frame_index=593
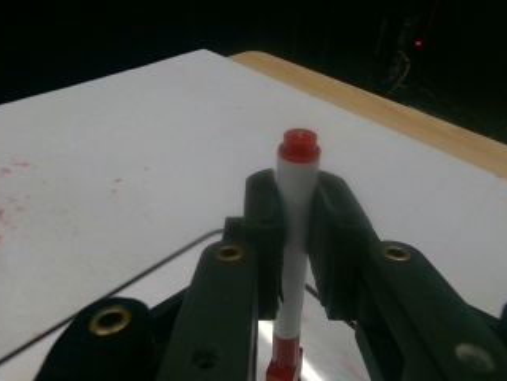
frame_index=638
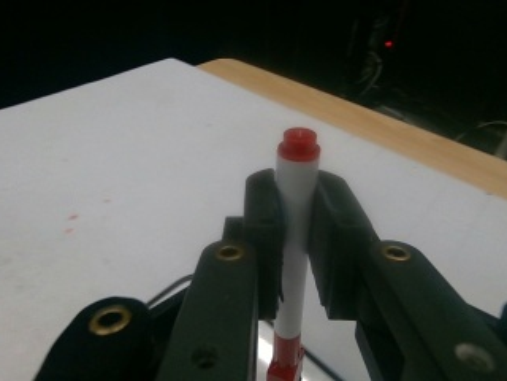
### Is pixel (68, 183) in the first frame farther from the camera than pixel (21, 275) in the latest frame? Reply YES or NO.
YES.

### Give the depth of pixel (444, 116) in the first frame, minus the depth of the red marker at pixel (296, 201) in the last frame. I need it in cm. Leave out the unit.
154.5

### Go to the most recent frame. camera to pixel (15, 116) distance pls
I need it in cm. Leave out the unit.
33.2

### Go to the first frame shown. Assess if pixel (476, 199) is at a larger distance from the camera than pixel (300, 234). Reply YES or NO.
YES.

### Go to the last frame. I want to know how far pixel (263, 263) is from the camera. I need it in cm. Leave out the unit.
7.9

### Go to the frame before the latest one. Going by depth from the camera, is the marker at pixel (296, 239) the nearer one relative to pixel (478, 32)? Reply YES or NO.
YES.

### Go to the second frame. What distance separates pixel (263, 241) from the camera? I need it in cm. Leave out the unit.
7.8

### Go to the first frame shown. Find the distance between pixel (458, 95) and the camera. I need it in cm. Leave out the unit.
155.2

